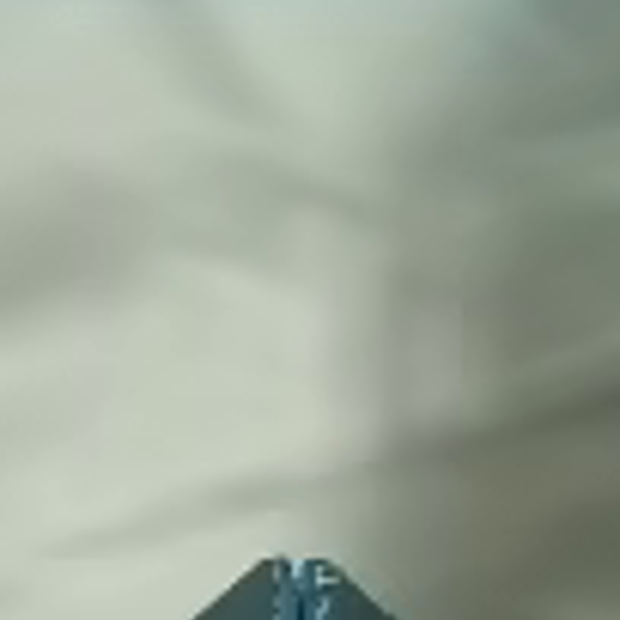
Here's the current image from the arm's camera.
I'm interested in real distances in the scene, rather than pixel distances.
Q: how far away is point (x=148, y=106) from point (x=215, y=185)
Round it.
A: 2 cm.
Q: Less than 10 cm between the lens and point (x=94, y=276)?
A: No.
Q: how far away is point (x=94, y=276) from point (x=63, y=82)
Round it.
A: 3 cm.
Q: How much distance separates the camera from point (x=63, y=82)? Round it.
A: 23 cm.
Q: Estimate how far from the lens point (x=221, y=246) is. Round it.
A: 25 cm.
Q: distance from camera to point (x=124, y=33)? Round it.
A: 24 cm.
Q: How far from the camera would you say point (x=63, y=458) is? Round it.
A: 25 cm.
